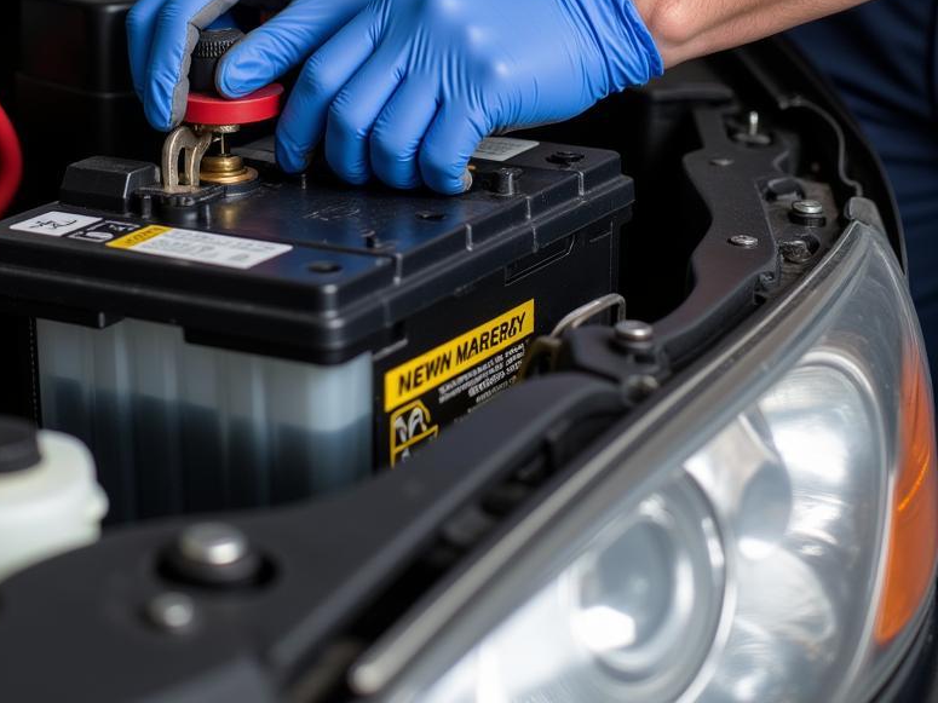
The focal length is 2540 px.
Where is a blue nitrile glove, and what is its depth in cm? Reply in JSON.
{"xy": [465, 67], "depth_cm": 117.8}
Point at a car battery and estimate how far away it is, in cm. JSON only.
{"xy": [288, 316], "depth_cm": 97.2}
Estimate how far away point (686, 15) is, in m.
1.24
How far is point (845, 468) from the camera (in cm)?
100.0
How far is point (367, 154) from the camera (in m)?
1.16
